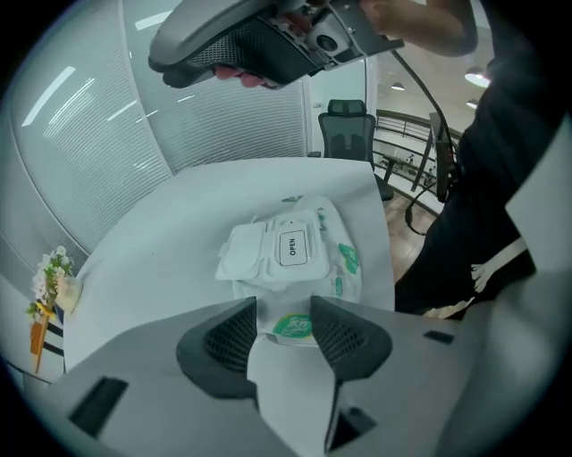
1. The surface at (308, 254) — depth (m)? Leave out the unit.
0.142
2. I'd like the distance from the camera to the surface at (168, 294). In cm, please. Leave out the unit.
15.8
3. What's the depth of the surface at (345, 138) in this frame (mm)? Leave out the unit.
1007
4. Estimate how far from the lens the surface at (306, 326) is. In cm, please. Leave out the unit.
10.9
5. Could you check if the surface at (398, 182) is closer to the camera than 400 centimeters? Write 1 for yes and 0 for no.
1
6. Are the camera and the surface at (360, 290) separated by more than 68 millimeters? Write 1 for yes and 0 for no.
1
